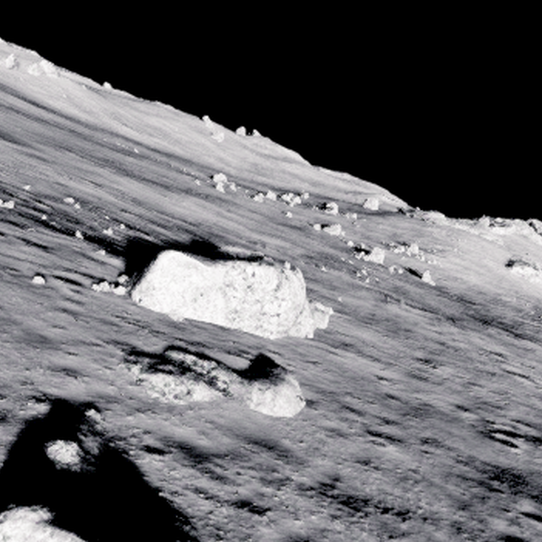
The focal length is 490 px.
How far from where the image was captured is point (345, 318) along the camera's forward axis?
2326 centimetres

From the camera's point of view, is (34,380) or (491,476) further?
(491,476)

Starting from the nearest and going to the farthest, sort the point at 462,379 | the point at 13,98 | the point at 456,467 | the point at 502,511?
1. the point at 502,511
2. the point at 456,467
3. the point at 462,379
4. the point at 13,98

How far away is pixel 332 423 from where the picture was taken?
11310 millimetres

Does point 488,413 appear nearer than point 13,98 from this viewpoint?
Yes

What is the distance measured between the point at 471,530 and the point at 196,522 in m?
5.71

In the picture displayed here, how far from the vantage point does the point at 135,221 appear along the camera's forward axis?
80.8ft

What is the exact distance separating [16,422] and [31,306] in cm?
433

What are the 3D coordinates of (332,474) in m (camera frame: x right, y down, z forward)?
(1.18, 3.90, 9.10)

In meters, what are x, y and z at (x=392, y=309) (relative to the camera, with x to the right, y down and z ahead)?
(7.42, 2.44, 29.59)

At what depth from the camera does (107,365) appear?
9.75 m

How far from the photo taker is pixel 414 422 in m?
13.6

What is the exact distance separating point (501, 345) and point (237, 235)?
18823 mm

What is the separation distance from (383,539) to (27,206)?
1715 cm

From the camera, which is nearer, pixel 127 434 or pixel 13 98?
pixel 127 434

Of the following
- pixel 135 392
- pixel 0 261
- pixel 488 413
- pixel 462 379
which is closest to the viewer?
pixel 135 392

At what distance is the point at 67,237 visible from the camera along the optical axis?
17.3 m

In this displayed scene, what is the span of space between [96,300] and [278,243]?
83.2 feet

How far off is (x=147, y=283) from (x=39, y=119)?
4407 cm

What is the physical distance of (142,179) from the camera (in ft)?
132

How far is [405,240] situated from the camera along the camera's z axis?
250 ft

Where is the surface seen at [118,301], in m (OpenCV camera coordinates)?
(-4.05, 0.88, 13.26)

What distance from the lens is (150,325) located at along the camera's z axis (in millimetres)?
12602
